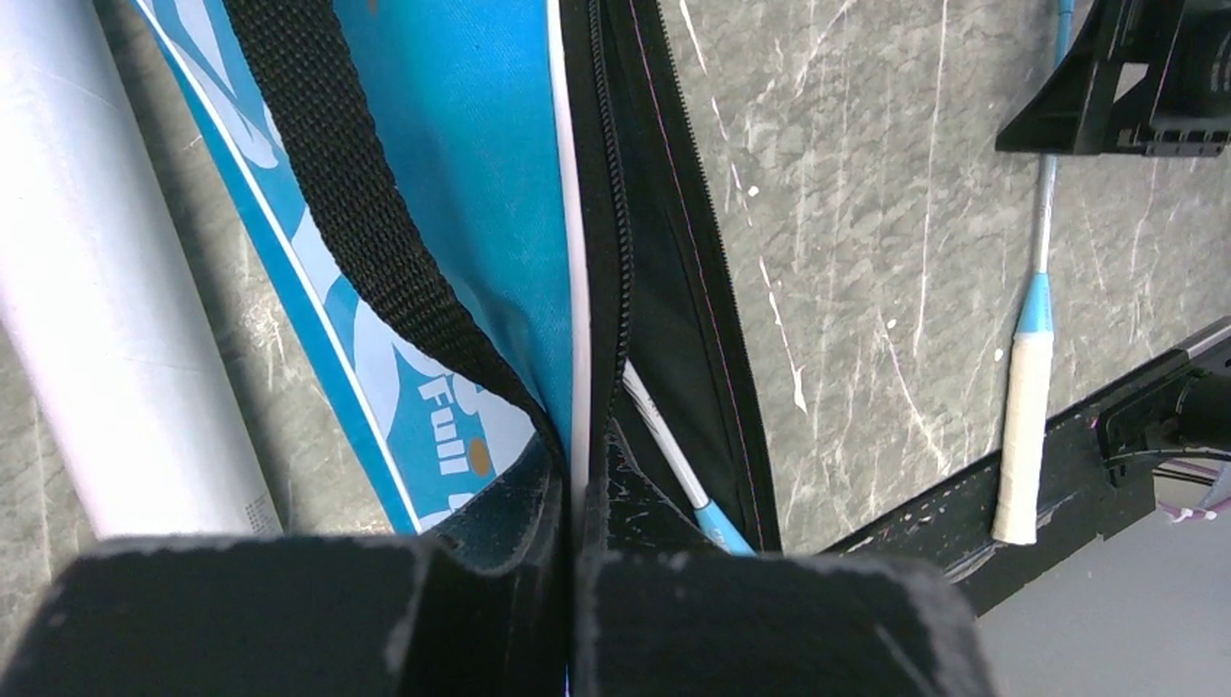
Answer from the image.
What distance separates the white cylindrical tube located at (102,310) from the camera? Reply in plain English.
The distance from the camera to the white cylindrical tube located at (102,310) is 27.7cm.
